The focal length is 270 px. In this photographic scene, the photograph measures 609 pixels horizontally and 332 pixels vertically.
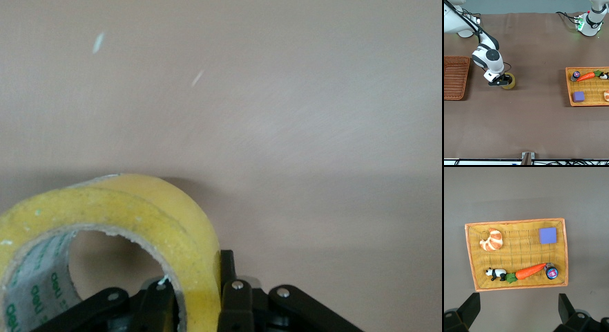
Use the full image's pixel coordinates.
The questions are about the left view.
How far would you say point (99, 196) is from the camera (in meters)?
0.103

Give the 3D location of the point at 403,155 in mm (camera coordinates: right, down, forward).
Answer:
(131, -9, 191)

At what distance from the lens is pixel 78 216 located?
0.103 meters

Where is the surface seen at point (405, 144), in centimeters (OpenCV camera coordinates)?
(13.2, -1.6, 19.1)

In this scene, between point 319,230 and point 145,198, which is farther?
point 319,230

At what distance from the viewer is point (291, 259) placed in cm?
18.8

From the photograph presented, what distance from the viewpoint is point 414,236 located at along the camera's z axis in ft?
0.640

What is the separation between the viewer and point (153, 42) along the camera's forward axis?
6.82 inches

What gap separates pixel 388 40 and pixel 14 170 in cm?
26.7

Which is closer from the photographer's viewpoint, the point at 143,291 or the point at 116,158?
the point at 143,291

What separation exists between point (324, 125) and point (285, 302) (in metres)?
0.124

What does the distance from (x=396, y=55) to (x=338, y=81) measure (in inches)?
1.86

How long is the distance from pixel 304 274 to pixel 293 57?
5.99 inches

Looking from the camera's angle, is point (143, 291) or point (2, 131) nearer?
point (143, 291)

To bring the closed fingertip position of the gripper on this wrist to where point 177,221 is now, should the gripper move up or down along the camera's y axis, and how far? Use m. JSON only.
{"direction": "up", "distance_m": 0.037}

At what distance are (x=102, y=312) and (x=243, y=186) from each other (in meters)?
0.111

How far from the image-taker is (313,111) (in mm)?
184

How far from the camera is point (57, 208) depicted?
0.103 metres

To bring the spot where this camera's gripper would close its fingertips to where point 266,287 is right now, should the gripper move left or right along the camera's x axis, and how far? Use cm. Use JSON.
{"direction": "right", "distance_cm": 4.2}

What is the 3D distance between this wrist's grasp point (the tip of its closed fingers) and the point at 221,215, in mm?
34

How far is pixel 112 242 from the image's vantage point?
0.179 m

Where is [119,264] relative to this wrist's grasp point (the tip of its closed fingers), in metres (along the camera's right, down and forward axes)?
(-0.059, 0.006, 0.016)

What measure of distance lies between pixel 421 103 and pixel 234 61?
138mm

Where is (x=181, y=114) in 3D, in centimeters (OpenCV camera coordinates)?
(-2.7, -3.4, 17.7)

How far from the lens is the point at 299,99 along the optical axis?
0.600ft
